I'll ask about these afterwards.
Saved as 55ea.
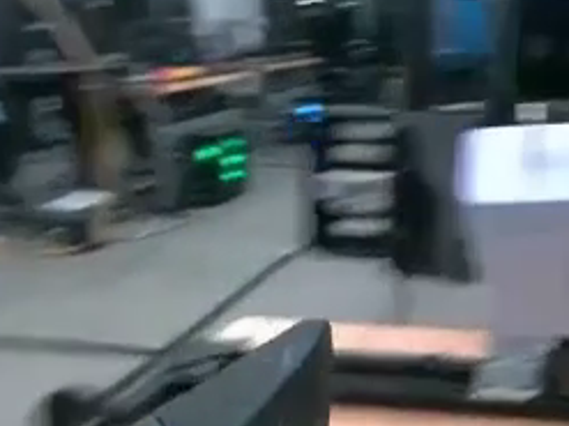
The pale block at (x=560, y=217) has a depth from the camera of 0.17 m.
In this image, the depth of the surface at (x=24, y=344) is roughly 3.12 m.
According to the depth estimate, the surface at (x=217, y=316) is 3.24 m from the camera.
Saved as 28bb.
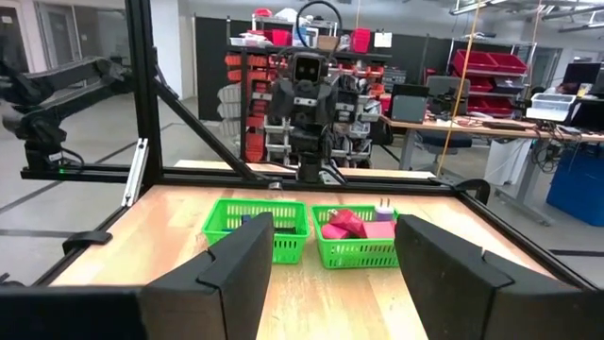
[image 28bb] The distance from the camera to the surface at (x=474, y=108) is 4.13 m.
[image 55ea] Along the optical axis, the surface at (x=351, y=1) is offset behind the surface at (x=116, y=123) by 0.79 m.
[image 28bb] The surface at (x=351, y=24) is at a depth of 4.66 m.
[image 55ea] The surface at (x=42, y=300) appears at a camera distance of 3.60 m.
